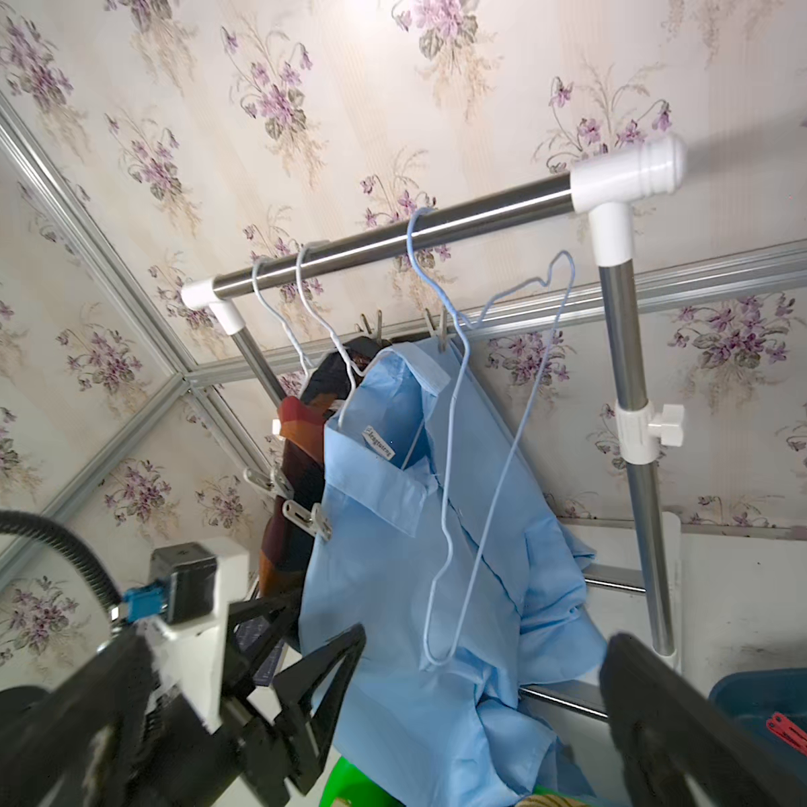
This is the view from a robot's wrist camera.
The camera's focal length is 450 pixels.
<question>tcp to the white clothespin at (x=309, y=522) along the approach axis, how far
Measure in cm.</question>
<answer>22.1 cm.</answer>
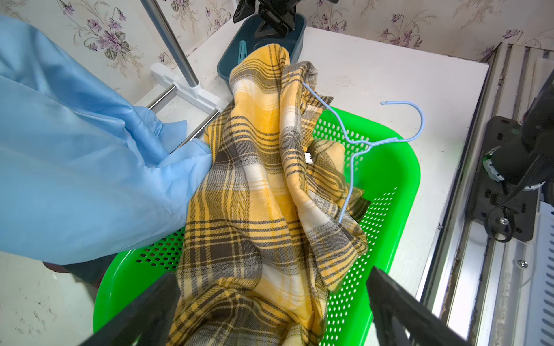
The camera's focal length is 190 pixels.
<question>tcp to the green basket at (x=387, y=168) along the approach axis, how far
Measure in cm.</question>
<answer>17.2 cm.</answer>
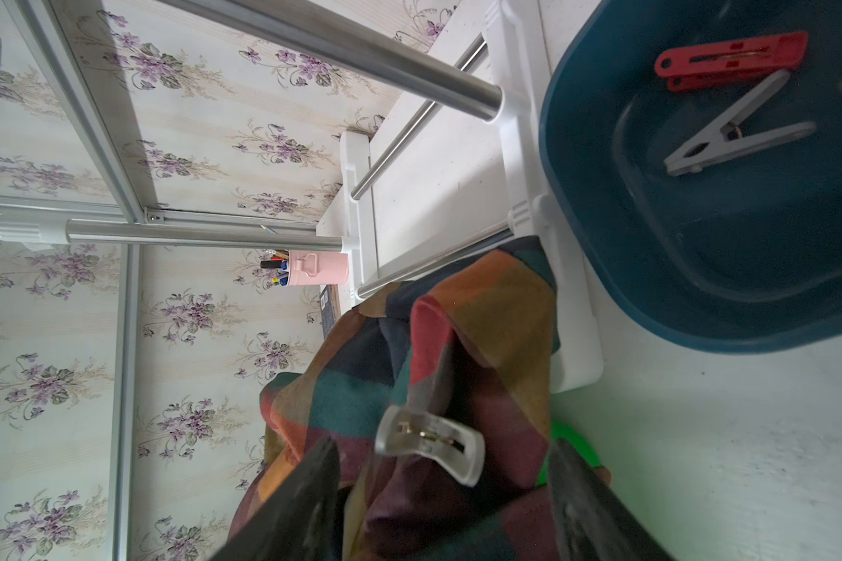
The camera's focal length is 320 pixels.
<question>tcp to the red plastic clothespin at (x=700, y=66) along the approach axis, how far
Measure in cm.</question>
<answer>12.7 cm.</answer>
